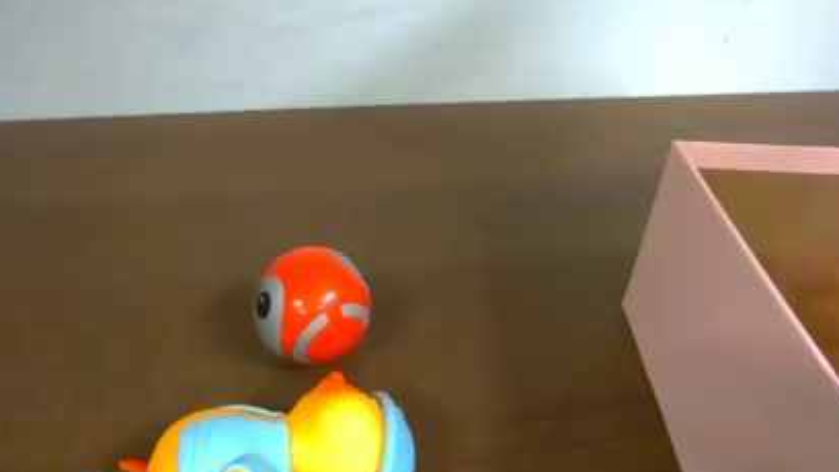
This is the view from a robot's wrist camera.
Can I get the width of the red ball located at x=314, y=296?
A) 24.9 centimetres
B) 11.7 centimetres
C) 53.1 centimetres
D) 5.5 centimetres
D
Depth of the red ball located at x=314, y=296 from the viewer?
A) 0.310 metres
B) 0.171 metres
A
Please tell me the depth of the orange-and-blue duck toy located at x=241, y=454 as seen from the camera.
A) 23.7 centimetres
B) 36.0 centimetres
A
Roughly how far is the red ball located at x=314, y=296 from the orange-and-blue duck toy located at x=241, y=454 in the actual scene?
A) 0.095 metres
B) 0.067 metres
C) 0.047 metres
A
